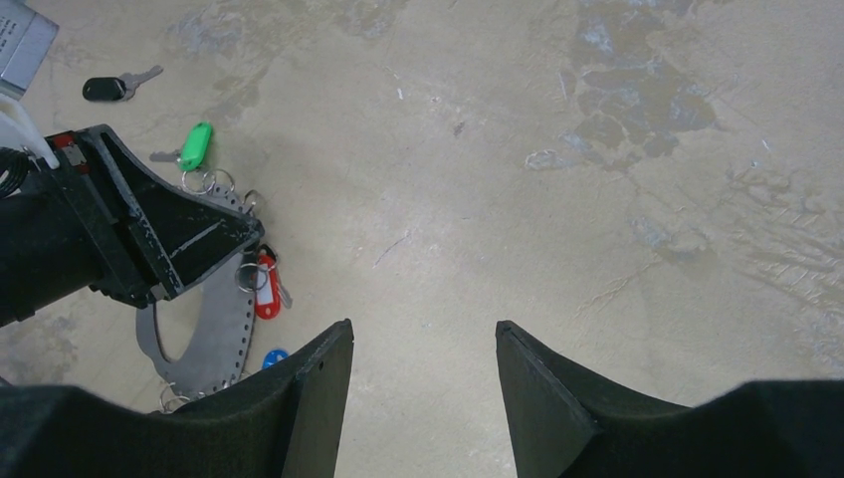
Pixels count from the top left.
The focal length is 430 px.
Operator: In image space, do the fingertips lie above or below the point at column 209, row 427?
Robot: above
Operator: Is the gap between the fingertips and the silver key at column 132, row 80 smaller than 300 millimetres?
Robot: no
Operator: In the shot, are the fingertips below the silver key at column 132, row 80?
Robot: yes
